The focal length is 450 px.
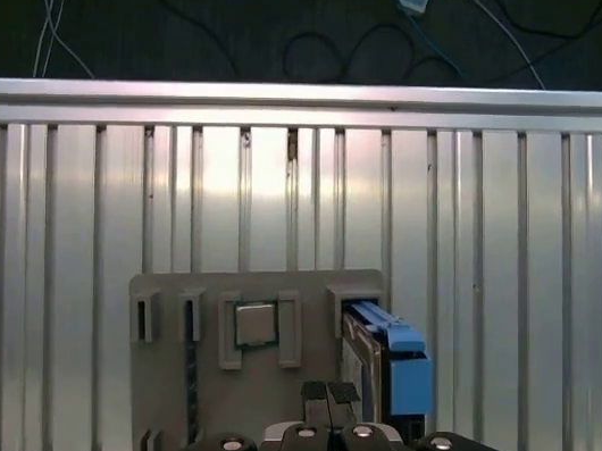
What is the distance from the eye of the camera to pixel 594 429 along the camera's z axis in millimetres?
386

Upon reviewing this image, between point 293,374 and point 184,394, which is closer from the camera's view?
point 184,394

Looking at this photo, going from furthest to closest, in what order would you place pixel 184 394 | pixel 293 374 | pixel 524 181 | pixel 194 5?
pixel 194 5, pixel 524 181, pixel 293 374, pixel 184 394

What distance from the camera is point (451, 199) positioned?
1.274ft

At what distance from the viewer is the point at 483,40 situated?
4.135ft

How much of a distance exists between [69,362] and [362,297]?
0.244 m

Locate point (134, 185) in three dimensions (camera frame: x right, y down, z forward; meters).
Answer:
(-0.138, -0.033, 0.372)

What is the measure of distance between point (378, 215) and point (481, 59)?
1.080 metres

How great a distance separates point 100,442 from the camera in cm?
36.6

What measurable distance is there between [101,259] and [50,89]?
0.483 feet

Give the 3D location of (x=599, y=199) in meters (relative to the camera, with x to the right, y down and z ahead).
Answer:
(0.262, -0.023, 0.394)

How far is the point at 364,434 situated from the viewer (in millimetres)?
116

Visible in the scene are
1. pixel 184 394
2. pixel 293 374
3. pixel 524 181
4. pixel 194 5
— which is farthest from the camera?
pixel 194 5

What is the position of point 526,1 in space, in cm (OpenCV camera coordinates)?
(63.9, -63.5, 127.3)

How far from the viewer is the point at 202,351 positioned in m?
0.361

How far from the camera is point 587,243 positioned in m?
0.393

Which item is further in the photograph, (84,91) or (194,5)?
(194,5)

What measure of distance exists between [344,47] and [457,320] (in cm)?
102.5

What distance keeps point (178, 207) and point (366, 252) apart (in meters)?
0.161

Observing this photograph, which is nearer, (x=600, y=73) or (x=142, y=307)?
(x=142, y=307)

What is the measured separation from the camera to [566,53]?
1.274m

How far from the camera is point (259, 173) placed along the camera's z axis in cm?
37.8

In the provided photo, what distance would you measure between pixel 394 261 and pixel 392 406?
0.584 ft
